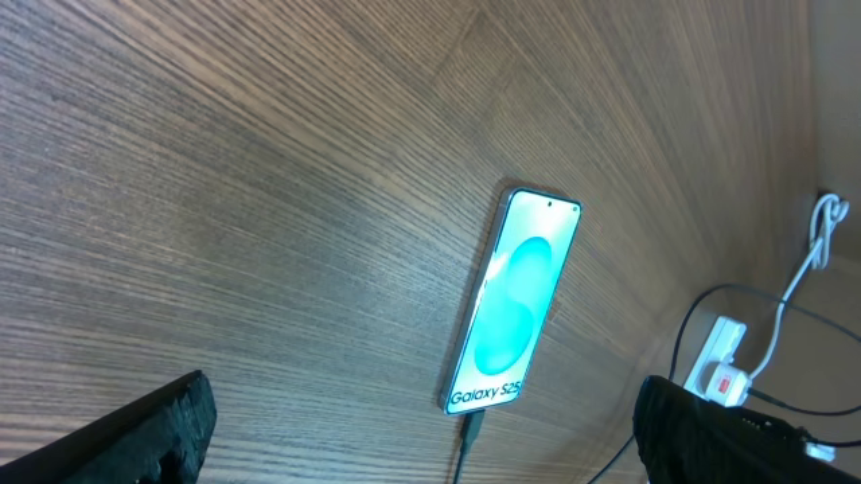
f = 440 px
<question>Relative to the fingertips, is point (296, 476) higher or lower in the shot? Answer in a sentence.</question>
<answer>Point (296, 476) is lower in the shot.</answer>
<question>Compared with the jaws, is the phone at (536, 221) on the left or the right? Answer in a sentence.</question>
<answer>From the hand's current position, the phone at (536, 221) is to the right.</answer>
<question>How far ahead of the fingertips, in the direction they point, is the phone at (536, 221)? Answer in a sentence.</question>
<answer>In the gripper's forward direction, the gap from the tips to the phone at (536, 221) measures 165mm.</answer>
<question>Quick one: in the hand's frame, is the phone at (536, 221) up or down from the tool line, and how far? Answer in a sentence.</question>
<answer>The gripper's vertical error to the phone at (536, 221), expressed in its own frame, is 29mm down.</answer>
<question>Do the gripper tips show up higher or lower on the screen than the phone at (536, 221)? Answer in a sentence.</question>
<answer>In the picture, the gripper tips appear lower than the phone at (536, 221).</answer>
